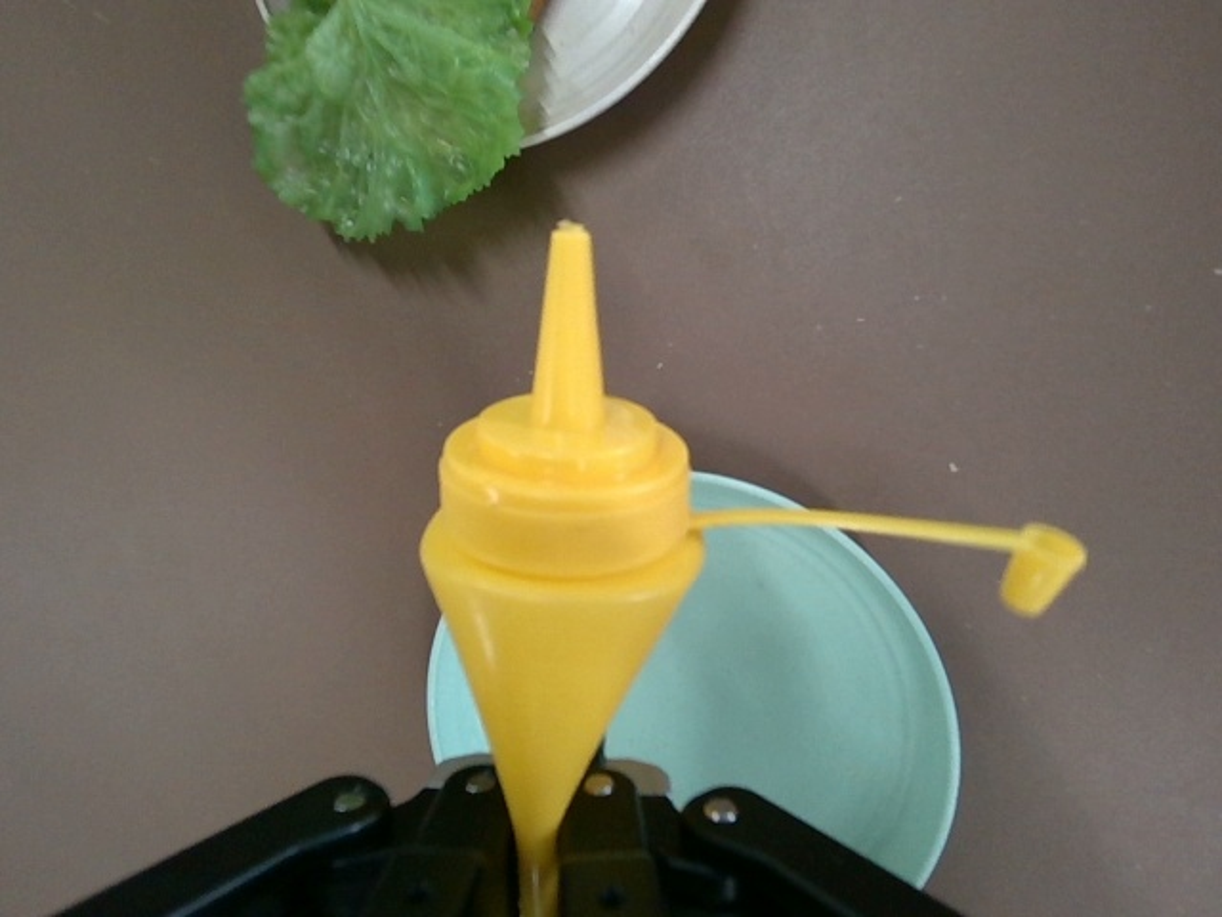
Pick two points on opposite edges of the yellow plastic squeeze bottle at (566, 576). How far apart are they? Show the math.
Physical size: about 3.8 cm
Edges: (434, 520), (669, 620)
Size in the image = sqrt((669 - 434)^2 + (620 - 520)^2) = 255 px
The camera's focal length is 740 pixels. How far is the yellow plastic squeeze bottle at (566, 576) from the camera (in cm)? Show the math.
Distance = focal length * physical size / size in the image = 740 * 3.8 / 255 = 11.0 cm
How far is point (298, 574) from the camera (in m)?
0.336
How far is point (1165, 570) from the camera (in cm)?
24.9
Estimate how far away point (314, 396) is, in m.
0.324
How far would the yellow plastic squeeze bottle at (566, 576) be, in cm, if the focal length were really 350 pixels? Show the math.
Distance = focal length * physical size / size in the image = 350 * 3.8 / 255 = 5.2 cm
